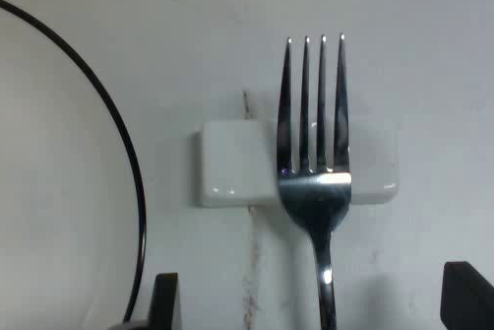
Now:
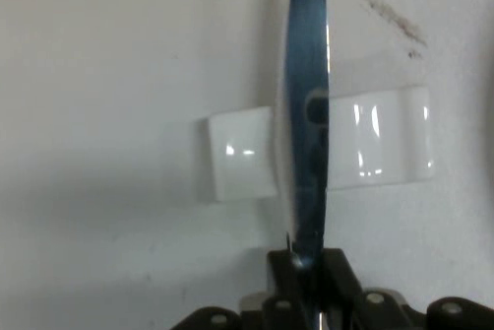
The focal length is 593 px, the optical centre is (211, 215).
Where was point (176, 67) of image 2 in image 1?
out of view
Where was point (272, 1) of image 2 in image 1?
out of view
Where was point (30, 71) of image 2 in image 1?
out of view
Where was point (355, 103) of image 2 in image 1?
out of view
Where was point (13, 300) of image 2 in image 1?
out of view
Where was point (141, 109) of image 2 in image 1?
out of view
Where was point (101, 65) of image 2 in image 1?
out of view
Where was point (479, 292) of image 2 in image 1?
out of view
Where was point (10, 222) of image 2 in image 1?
out of view
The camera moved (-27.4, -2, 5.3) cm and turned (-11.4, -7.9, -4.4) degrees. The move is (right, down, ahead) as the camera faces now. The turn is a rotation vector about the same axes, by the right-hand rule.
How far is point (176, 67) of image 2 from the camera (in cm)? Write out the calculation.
Same point in image 1: out of view, so can't triangulate
Depth by eye ≈ 22.0 cm
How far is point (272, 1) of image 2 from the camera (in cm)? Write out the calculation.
Same point in image 1: out of view, so can't triangulate
Depth by eye ≈ 21.4 cm
